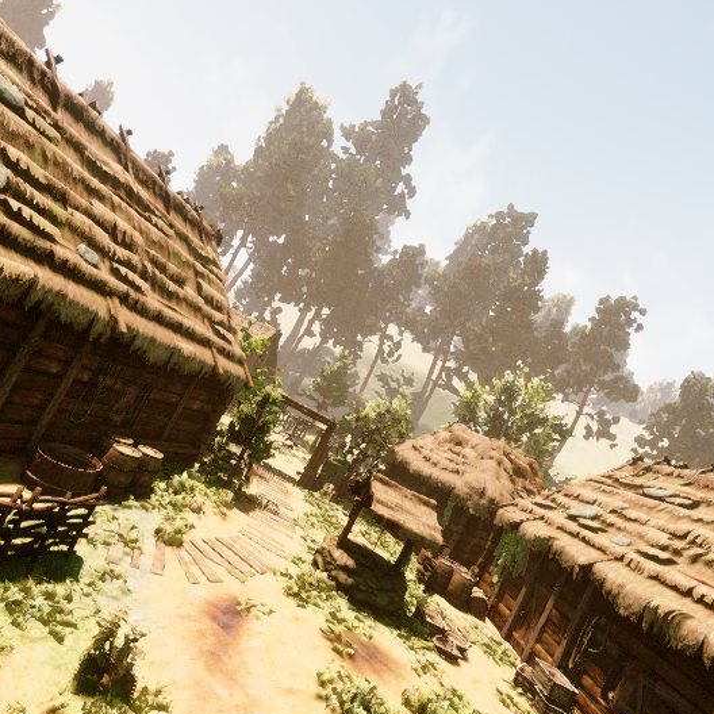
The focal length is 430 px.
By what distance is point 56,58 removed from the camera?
33.5 feet

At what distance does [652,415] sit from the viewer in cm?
5785

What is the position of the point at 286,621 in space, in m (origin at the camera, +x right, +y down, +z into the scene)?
(-1.32, 4.88, 7.60)

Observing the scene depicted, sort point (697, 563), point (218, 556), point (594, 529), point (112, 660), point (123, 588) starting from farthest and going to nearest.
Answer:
point (594, 529) > point (697, 563) > point (218, 556) > point (123, 588) > point (112, 660)

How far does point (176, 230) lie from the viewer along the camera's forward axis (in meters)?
13.7

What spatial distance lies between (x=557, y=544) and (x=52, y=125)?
56.3 feet

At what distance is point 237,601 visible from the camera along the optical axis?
7756 mm

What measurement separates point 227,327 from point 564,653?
1381 centimetres

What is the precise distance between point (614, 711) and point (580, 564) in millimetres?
3130

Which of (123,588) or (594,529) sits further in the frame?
(594,529)

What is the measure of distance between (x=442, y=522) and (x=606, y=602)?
8394 mm

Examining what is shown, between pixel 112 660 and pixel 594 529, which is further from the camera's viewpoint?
pixel 594 529

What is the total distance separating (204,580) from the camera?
7854 millimetres

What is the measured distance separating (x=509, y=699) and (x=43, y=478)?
422 inches

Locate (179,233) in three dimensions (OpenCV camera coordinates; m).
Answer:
(-5.75, -3.94, 13.93)

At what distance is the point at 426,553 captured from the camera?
15427 millimetres

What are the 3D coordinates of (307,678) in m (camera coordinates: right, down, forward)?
(-0.78, 5.03, 6.40)

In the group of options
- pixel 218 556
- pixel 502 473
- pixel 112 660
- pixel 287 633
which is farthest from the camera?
pixel 502 473

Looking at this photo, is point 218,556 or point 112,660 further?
point 218,556

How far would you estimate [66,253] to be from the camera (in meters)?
8.28

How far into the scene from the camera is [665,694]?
8468 mm

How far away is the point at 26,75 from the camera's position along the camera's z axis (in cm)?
936

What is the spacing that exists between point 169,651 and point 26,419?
19.4ft
